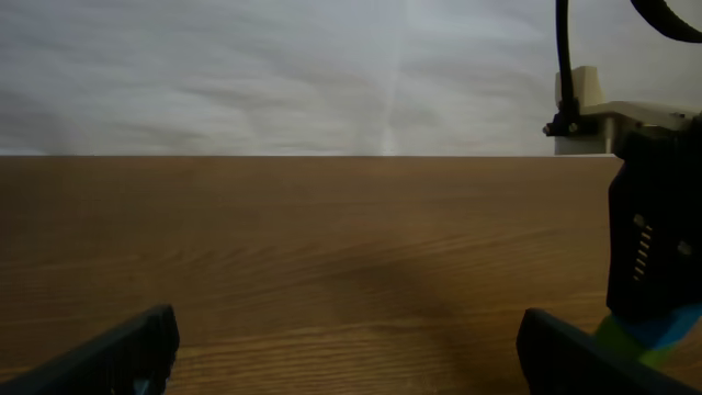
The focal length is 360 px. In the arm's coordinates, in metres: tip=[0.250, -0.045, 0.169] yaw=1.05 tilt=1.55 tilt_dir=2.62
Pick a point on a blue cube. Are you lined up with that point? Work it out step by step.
Blue cube: pixel (658, 327)
Where the gripper would land if lowered straight down: below the image
Offset right in the image ≈ 0.186 m
Offset up in the image ≈ 0.090 m
Image right, in the arm's axes = (cos(yaw), sin(yaw)) = (cos(1.05), sin(1.05)) = (0.498, 0.867)
Image up, in the arm's axes = (-sin(yaw), cos(yaw)) = (-0.867, 0.498)
Move = offset right * image right + offset up * image up = 0.186 * (0.498, 0.867) + 0.090 * (-0.867, 0.498) = (0.015, 0.206) m
Goal = tip + move = (0.250, -0.045) + (0.015, 0.206) = (0.265, 0.161) m
Length of the move = sqrt(0.015^2 + 0.206^2) = 0.207 m
Lined up (within 0.02 m)? 0.207 >= 0.02, so no
